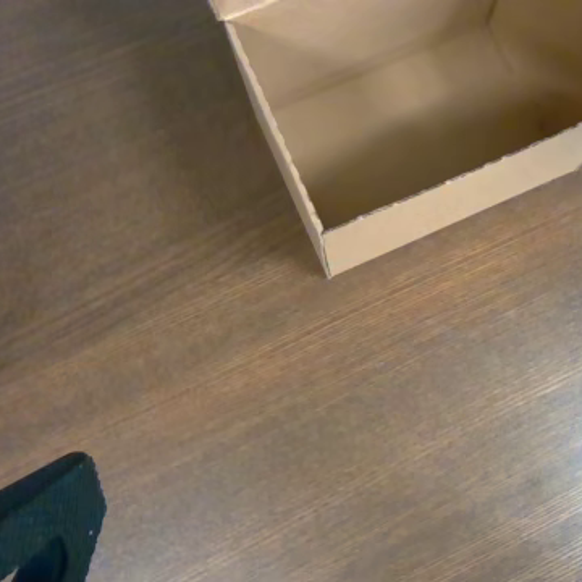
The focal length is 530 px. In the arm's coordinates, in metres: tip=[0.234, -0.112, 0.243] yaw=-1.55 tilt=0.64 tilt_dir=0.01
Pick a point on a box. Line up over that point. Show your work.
Box: pixel (435, 102)
Where the gripper would land: (358, 412)
Gap right in the image ≈ 0.054 m
Gap up in the image ≈ 0.221 m
Image right, in the arm's axes = (cos(yaw), sin(yaw)) = (cos(-1.55), sin(-1.55)) = (0.021, -1.000)
Image up, in the arm's axes = (-sin(yaw), cos(yaw)) = (1.000, 0.021)
Move = gap right · image right + gap up · image up = 0.054 · (0.021, -1.000) + 0.221 · (1.000, 0.021) = (0.222, -0.049) m
Target = tip + move = (0.234, -0.112) + (0.222, -0.049) = (0.456, -0.161) m
Distance to move = √(0.222² + (-0.049)²) = 0.227 m
Already lined up (within 0.02 m)? 0.227 ≥ 0.02, so no
